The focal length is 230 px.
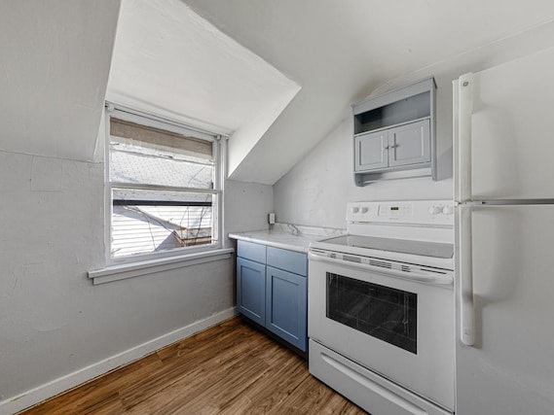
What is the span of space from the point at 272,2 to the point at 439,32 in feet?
3.44

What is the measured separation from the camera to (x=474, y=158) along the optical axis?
2.79 ft

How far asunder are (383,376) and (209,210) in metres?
1.90

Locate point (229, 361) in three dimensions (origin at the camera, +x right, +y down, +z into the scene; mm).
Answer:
(-358, 1154, 1732)

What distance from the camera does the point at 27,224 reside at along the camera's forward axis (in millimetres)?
1363

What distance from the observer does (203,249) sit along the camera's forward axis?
226cm

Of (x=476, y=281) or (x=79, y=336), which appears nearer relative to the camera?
(x=476, y=281)

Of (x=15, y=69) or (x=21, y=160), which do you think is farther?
(x=21, y=160)

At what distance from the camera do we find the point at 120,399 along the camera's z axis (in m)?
1.40

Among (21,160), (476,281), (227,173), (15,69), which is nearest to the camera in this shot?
(476,281)

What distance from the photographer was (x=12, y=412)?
4.28 feet

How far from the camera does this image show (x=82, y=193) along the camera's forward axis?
1542 millimetres

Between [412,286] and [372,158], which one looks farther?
[372,158]

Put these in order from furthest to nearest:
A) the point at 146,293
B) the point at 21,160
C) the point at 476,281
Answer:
the point at 146,293, the point at 21,160, the point at 476,281

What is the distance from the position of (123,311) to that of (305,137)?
80.6 inches

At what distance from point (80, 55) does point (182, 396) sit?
6.30 ft

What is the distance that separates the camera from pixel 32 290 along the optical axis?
1.38m

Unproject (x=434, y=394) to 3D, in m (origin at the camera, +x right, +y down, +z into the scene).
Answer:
(0.73, 0.86, 1.05)

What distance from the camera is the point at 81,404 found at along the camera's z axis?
4.50 ft

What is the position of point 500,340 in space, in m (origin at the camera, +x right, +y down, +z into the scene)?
(0.80, 0.48, 0.81)

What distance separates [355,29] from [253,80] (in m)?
0.70

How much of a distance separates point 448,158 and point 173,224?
7.27ft

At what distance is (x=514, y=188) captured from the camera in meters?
0.79
